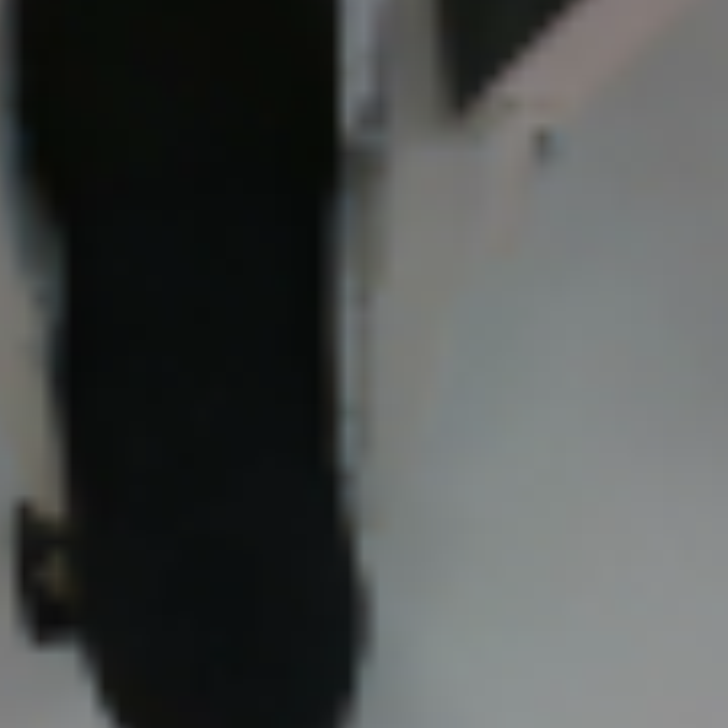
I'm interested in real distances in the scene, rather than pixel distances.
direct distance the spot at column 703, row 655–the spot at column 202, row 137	17.2 cm
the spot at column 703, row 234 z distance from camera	27.0 cm
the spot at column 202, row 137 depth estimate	16.5 cm
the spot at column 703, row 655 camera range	30.2 cm
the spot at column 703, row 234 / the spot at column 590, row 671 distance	8.0 cm
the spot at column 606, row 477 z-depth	28.4 cm
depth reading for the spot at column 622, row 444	28.2 cm
